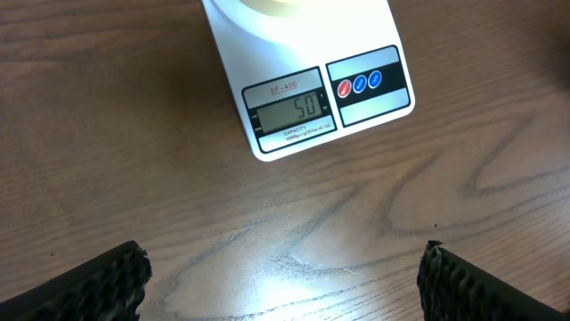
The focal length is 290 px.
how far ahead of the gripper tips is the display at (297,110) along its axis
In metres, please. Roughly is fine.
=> around 0.16 m
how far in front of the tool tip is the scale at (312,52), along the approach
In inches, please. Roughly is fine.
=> around 7 in
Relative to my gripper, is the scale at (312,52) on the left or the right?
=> right
